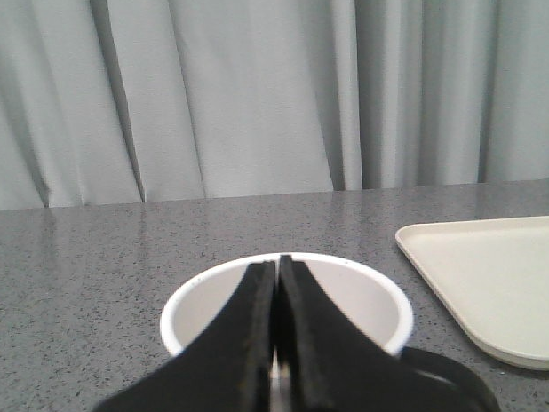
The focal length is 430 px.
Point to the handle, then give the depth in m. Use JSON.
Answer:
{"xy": [466, 386], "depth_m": 0.232}

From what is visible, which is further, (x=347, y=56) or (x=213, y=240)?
(x=347, y=56)

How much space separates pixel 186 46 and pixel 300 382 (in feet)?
1.96

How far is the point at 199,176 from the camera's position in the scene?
0.64m

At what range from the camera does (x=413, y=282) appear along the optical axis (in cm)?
36.4

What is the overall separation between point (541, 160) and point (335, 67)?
13.27 inches

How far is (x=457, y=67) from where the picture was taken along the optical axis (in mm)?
609

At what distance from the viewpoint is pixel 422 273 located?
35.7cm

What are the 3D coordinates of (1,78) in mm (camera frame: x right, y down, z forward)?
(-368, -172, 587)

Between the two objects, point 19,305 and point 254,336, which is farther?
point 19,305

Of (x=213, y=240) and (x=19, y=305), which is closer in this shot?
(x=19, y=305)

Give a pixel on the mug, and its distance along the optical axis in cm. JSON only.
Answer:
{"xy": [214, 302], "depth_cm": 20.4}

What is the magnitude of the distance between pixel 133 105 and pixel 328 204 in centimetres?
29.4

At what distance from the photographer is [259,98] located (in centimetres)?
59.9

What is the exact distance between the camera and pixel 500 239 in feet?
1.41

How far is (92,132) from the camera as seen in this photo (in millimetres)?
601

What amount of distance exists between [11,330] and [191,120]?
1.211 feet

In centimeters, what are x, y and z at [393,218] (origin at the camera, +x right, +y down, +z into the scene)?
(14.0, 1.5, 51.6)

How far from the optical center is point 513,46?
621mm
